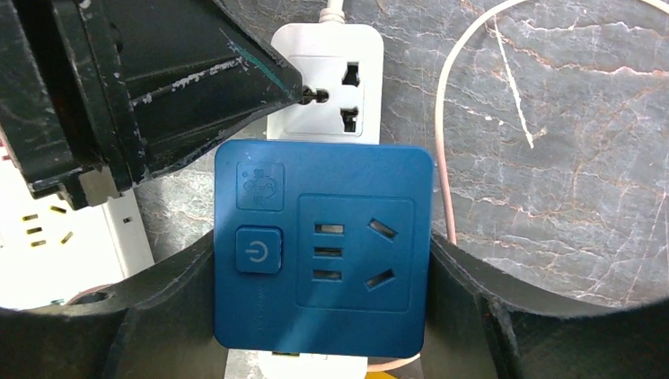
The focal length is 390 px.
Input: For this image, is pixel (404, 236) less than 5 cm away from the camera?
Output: Nope.
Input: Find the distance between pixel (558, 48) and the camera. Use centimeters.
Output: 19.5 cm.
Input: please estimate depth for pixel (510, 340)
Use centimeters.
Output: 6.3 cm.
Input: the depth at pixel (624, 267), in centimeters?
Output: 21.0 cm.
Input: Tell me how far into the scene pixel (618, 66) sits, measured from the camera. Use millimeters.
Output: 197 mm.
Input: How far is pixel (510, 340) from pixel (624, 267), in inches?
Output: 7.7 in.
